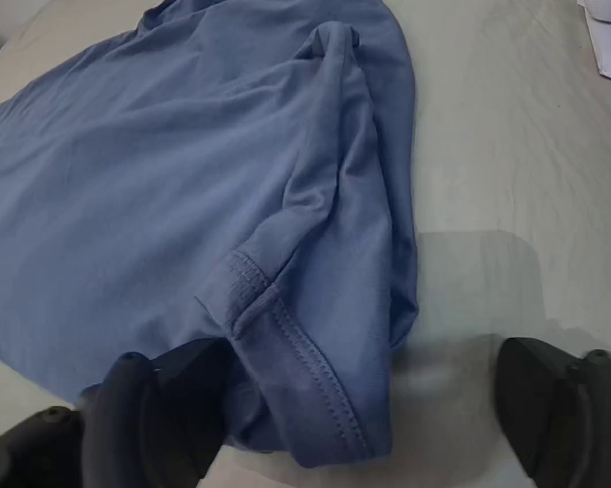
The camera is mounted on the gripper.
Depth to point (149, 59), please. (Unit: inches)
8.7

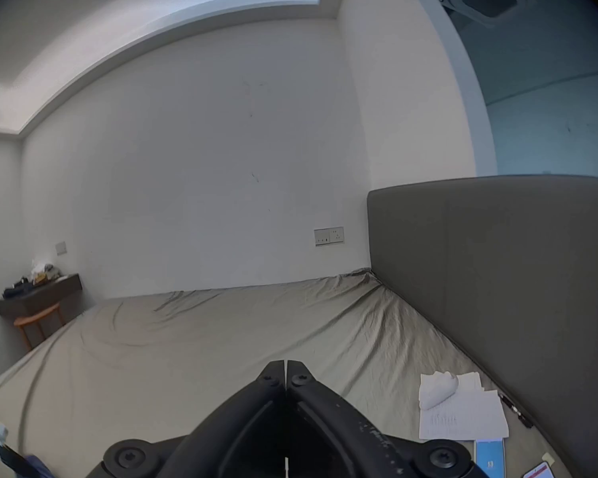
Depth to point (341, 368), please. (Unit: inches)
22.1

